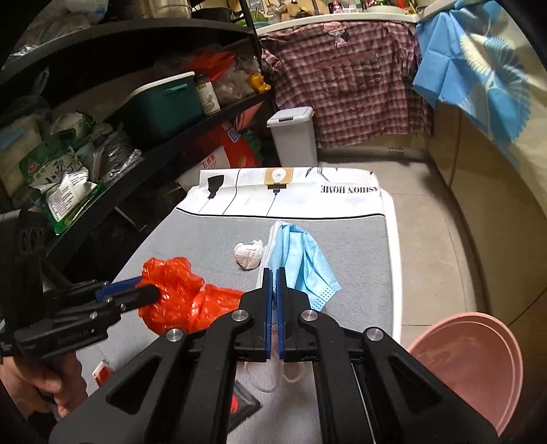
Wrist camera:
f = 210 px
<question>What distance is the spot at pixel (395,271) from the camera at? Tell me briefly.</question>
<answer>Approximately 226mm.</answer>
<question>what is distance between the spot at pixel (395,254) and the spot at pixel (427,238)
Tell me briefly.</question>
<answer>Around 515mm, point to point.</answer>
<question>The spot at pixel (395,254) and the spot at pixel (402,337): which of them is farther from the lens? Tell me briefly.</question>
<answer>Probably the spot at pixel (402,337).</answer>
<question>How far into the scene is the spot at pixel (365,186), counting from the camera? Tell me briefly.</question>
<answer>The camera is 358mm from the spot at pixel (365,186).</answer>
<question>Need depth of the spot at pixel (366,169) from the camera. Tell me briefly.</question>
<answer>Depth: 991mm.</answer>
